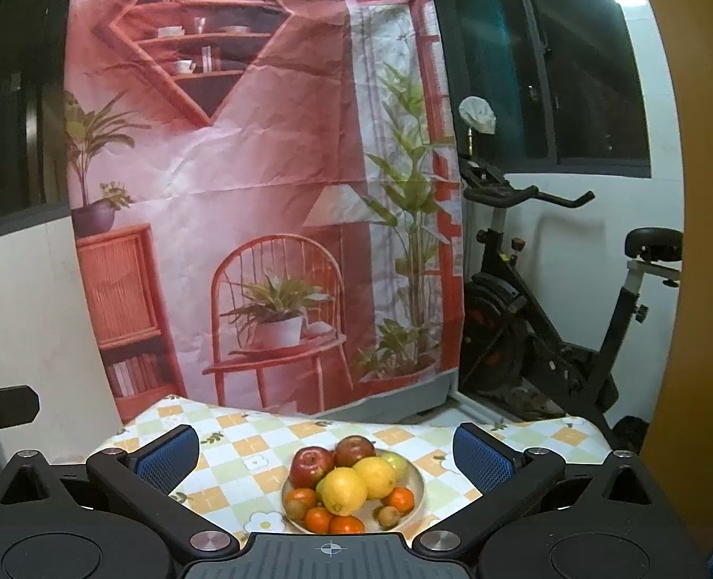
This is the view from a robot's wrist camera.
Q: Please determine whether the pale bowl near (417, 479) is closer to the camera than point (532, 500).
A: No
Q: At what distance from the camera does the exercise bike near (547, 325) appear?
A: 123.4 centimetres
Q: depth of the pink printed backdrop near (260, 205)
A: 105.2 centimetres
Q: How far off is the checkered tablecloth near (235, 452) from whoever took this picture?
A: 60.4 centimetres
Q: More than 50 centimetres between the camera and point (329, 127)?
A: Yes
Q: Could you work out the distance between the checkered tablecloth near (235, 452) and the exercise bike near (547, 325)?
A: 108.7 centimetres
